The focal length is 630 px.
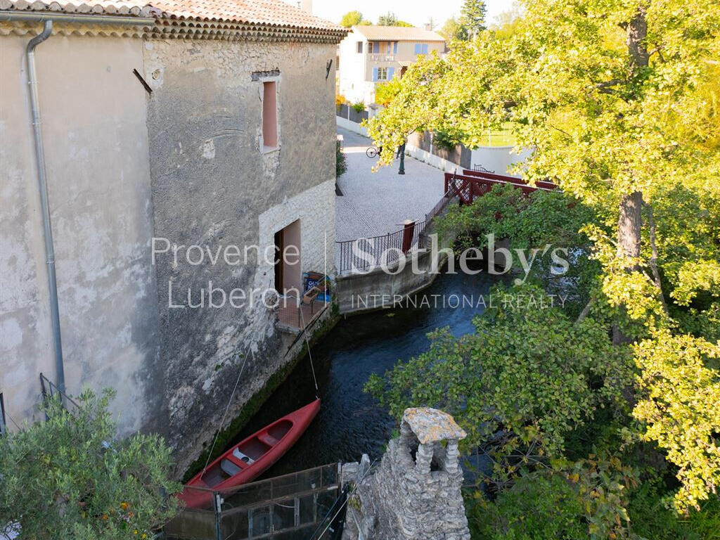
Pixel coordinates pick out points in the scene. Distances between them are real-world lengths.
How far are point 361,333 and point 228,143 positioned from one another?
858 centimetres

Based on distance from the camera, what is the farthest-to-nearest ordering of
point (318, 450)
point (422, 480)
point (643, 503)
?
point (318, 450) → point (643, 503) → point (422, 480)

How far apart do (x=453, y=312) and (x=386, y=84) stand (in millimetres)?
34122

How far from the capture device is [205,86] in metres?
11.6

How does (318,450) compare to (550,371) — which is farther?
(318,450)

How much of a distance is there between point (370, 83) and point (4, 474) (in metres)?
53.5

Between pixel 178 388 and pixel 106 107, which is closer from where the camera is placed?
pixel 106 107

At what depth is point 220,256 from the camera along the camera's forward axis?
42.9 feet

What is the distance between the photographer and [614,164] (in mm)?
10094

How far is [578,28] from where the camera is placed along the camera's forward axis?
34.7 feet

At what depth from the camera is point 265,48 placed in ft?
44.3

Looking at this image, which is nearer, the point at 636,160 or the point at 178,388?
the point at 636,160

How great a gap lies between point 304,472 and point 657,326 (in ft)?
22.3

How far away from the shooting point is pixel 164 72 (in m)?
10.5

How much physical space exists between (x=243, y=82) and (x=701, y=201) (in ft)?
33.0

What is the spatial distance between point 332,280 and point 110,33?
11.0 metres

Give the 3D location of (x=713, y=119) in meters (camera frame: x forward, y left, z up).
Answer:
(16.62, -9.35, 3.99)

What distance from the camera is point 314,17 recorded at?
1625 cm

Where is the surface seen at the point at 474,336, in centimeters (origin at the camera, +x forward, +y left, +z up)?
(1109, -203, -117)

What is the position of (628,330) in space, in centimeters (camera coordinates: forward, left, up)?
(1130, -483, -108)

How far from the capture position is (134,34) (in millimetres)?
9562

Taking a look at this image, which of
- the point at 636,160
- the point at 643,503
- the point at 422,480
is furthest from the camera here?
the point at 643,503

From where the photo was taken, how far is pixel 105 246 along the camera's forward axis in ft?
32.1
